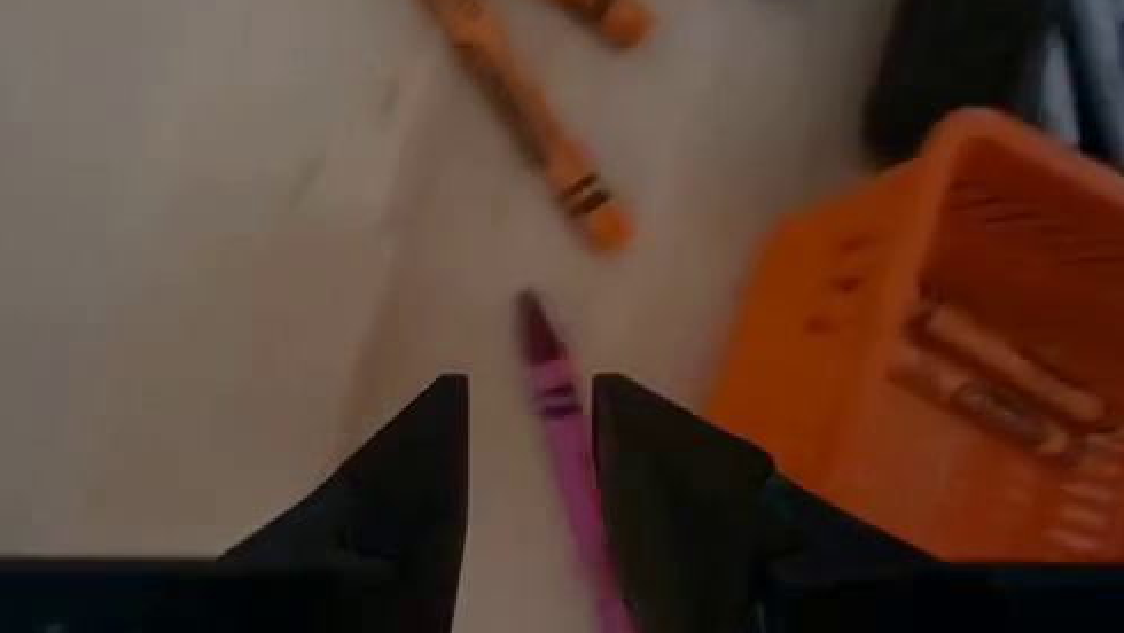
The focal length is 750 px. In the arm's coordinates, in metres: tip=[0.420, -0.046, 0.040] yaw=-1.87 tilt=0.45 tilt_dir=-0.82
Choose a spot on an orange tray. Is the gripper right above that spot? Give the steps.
Orange tray: pixel (989, 361)
Spot straight below the gripper: (481, 387)
Error right in the image ~ 0.120 m
Error up in the image ~ 0.002 m
Image right, in the arm's axes = (cos(yaw), sin(yaw)) = (cos(-1.87), sin(-1.87)) = (-0.295, -0.956)
Image up, in the arm's axes = (-sin(yaw), cos(yaw)) = (0.956, -0.295)
Move = error right * image right + error up * image up = 0.120 * (-0.295, -0.956) + 0.002 * (0.956, -0.295) = (-0.033, -0.115) m
Goal = tip + move = (0.420, -0.046) + (-0.033, -0.115) = (0.387, -0.161) m
Distance to move = sqrt((-0.033)**2 + (-0.115)**2) = 0.120 m
Lined up (within 0.02 m)? 0.120 >= 0.02, so no
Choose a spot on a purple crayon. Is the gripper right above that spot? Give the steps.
Purple crayon: pixel (547, 381)
Spot straight below the gripper: (481, 387)
Error right in the image ~ 0.012 m
Error up in the image ~ 0.001 m
Image right, in the arm's axes = (cos(yaw), sin(yaw)) = (cos(-1.87), sin(-1.87)) = (-0.295, -0.956)
Image up, in the arm's axes = (-sin(yaw), cos(yaw)) = (0.956, -0.295)
Move = error right * image right + error up * image up = 0.012 * (-0.295, -0.956) + 0.001 * (0.956, -0.295) = (-0.003, -0.012) m
Goal = tip + move = (0.420, -0.046) + (-0.003, -0.012) = (0.417, -0.058) m
Distance to move = sqrt((-0.003)**2 + (-0.012)**2) = 0.012 m
Lined up (within 0.02 m)? 0.012 < 0.02, so yes
